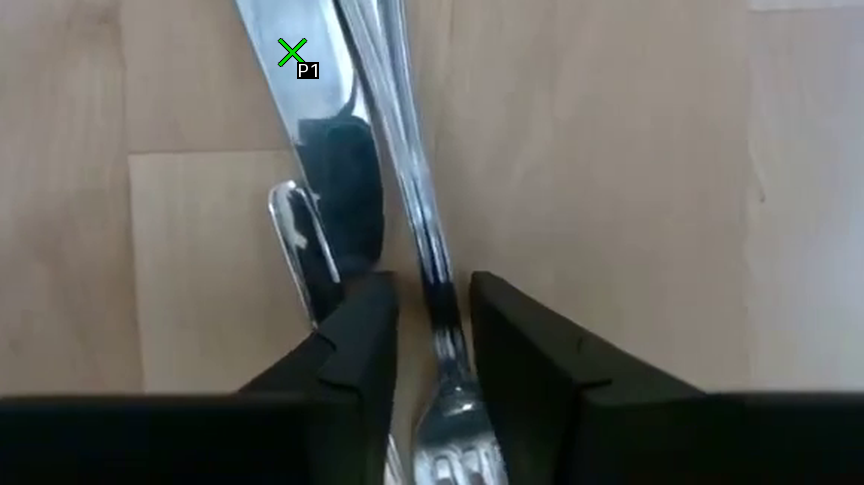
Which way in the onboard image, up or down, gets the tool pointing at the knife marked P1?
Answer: Up.
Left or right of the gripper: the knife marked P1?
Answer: Left.
